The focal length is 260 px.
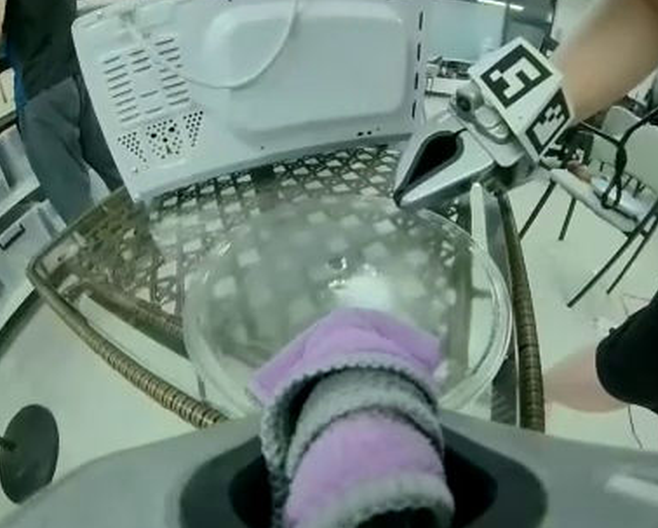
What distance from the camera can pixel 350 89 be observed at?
1.018 feet

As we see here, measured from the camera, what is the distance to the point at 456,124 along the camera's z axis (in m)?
0.236

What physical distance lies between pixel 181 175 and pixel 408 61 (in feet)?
1.149

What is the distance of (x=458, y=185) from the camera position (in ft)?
0.771

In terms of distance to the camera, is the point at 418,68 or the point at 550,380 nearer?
the point at 418,68

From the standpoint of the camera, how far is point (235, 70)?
0.833 feet

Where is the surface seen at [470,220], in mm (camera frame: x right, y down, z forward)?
(169, -54, 287)

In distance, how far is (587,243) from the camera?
1181mm

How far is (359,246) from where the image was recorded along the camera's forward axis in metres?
0.264

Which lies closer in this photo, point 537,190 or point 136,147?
point 136,147

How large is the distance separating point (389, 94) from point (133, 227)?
0.407m

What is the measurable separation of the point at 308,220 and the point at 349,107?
170 millimetres

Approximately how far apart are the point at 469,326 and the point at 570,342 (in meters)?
1.082

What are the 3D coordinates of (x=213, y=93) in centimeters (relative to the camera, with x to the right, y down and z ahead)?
(-14.2, -20.4, 27.8)

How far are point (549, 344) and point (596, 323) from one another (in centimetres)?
33.4

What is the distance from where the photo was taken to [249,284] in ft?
0.767

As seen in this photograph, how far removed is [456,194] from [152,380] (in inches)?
12.06

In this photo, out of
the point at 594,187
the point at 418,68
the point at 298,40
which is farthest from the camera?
the point at 594,187

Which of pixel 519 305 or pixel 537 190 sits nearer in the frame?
pixel 519 305

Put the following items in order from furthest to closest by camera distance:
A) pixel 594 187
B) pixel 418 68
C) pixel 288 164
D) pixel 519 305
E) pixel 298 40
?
1. pixel 594 187
2. pixel 288 164
3. pixel 418 68
4. pixel 298 40
5. pixel 519 305

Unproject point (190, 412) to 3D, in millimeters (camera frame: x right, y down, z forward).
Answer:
(-85, 87, 137)

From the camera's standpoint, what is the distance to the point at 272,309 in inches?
8.52

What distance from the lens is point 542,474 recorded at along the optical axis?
0.124 ft
